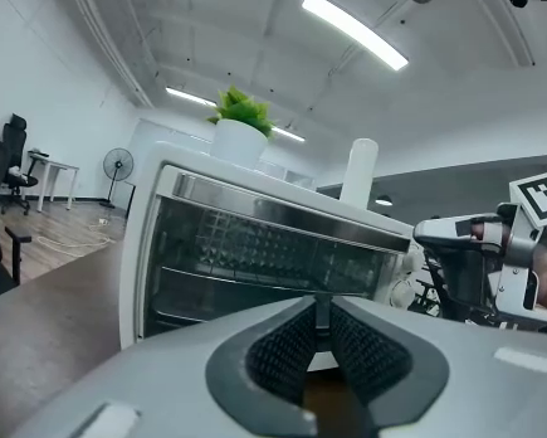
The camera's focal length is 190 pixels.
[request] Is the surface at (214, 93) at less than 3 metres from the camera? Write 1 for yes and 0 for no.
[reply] 0
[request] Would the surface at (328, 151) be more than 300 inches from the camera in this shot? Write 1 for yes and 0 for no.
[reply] 0
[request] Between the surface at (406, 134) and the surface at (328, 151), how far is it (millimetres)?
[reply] That's roughly 2917 millimetres.
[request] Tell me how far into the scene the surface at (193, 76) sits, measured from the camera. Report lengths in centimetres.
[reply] Somewhere near 389.6 centimetres.
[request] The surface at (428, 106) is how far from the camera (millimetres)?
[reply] Its depth is about 2066 millimetres.
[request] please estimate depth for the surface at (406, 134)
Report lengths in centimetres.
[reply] It's about 251.8 centimetres away.
